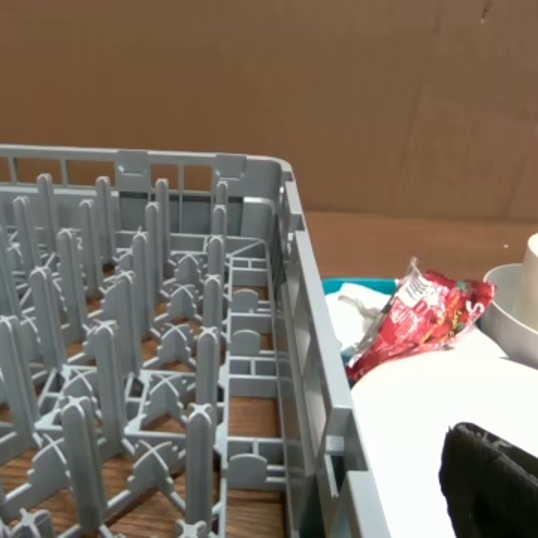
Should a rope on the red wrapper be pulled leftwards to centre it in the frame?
yes
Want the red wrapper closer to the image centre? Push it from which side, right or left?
right
